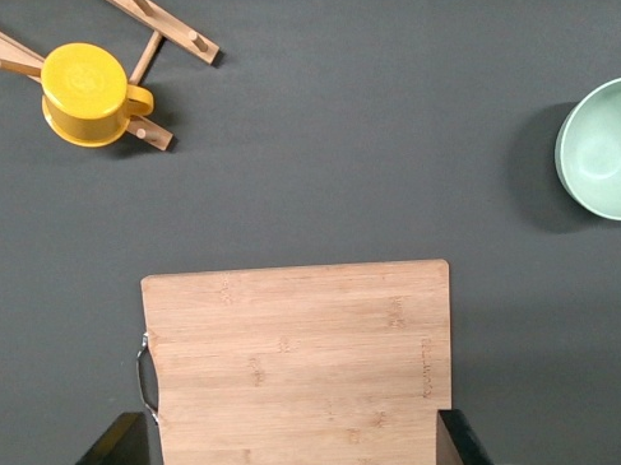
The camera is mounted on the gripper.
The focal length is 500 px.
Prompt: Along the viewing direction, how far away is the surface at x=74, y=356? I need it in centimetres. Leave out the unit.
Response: 56.0

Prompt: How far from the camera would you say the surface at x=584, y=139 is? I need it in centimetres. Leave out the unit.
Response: 50.5

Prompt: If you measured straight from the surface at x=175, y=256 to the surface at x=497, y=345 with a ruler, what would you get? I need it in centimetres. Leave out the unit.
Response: 37.0

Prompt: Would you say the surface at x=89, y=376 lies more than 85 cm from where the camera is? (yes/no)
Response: no

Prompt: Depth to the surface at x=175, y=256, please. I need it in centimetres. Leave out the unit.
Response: 54.4

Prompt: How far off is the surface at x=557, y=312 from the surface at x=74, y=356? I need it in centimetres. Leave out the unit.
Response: 54.4

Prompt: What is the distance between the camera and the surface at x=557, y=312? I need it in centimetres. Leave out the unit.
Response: 53.2

